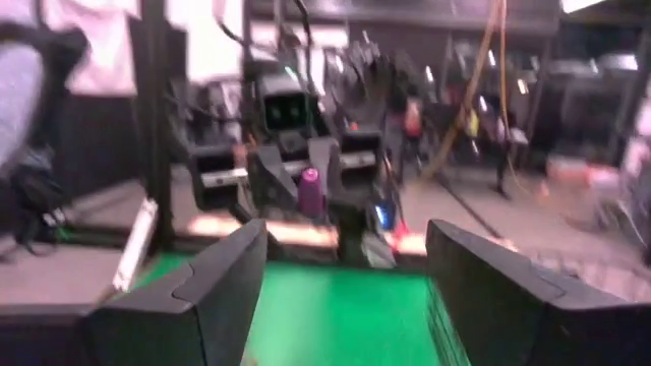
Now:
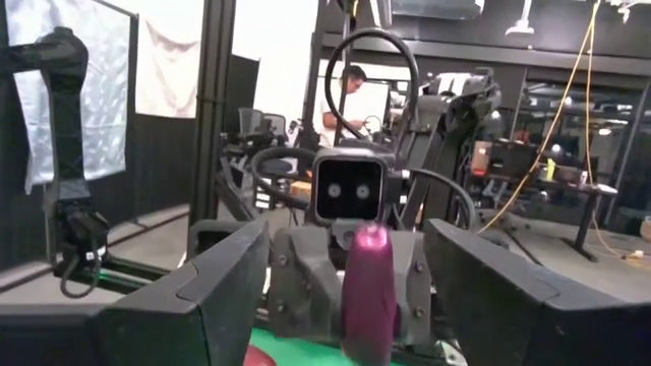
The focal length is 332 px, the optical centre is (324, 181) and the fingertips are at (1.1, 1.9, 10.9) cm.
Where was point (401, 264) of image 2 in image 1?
[323, 163]
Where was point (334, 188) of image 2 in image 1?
[276, 112]
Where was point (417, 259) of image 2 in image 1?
[334, 156]
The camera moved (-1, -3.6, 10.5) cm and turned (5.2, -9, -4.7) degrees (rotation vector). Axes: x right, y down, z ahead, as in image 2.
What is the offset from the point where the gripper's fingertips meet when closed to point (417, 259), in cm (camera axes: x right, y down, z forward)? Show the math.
Same point in image 1: (334, 156)
Lens distortion: small
With the camera's turn undone = (334, 156) rotated by (-5.2, 9, 4.7) degrees = (388, 189)
Disparity in y = 189 - 259 = -70 px
Pixels from centre = 189 - 181 = 8 px
Depth = (focal length * move down - pixels from centre * move ahead) / disparity = (332 * (-3.6) - 8 * 10.5) / (-70) = (-1195.2 - 84) / (-70) = -1279.2 / (-70) = 18.3 cm
Right of the camera = (x - centre x) * depth / focal length = (417 - 324) * 18.3 / 332 = 5.1 cm
Down from the camera = (y - centre y) * depth / focal length = (259 - 181) * 18.3 / 332 = 4.3 cm
Offset = (right, down, depth) - fingertips = (5.1, 4.3, 18.3) - (1.1, 1.9, 10.9) = (4.0, 2.4, 7.4) cm
Is that point where the fingertips would close? no
